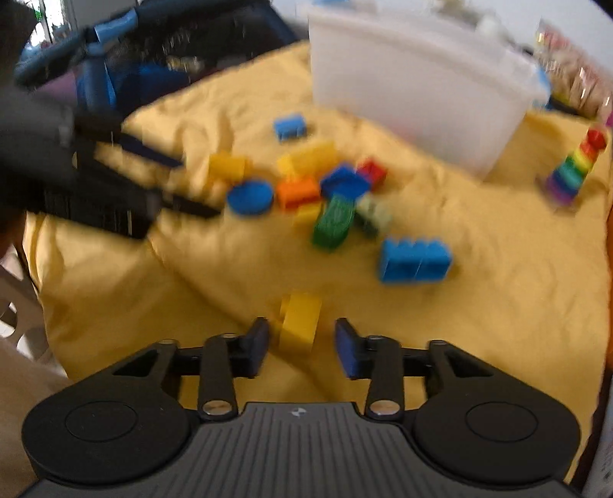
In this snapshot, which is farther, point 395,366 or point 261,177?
point 261,177

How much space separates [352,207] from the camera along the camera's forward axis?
19.6 centimetres

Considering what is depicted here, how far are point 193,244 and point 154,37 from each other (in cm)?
94.6

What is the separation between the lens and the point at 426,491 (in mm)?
33

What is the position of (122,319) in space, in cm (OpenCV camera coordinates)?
(-12.1, 3.9, 15.8)

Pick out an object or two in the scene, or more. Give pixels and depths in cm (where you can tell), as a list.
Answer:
- blue disc [249, 197]: 20.7 cm
- dark bag [126, 65]
- orange block [296, 192]: 20.7 cm
- small yellow brick [300, 324]: 15.7 cm
- green block [333, 220]: 18.9 cm
- light-blue long brick [416, 261]: 17.3 cm

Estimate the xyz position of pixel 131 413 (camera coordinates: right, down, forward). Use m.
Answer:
(-0.039, 0.034, 0.048)

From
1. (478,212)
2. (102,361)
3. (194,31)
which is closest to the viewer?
(102,361)

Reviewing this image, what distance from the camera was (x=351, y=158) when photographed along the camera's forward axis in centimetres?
24.7

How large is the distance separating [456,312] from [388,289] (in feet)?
0.17

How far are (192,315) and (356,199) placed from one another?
141 millimetres

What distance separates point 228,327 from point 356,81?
0.25 metres

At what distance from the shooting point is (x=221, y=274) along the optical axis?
17.9 cm

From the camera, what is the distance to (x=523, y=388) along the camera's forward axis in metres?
0.05

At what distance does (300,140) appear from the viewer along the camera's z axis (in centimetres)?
25.9

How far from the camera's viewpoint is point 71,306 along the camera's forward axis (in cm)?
15.7

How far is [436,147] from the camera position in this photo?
24.6cm

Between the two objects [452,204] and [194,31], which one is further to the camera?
[194,31]
